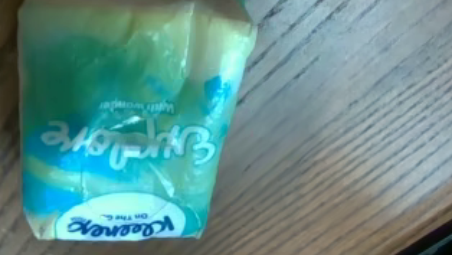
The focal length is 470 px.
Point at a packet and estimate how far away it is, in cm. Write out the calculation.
Position in the image: (136, 42)
Opposite edges: (20, 100), (235, 100)
Apparent size = 235 - 20 = 215 px
True size ≈ 4.9 cm
Depth = focal length × true size / apparent size = 470 × 4.9 / 215 = 10.7 cm
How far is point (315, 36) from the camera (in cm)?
13.7
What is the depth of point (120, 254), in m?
0.181
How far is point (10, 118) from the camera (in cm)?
13.6
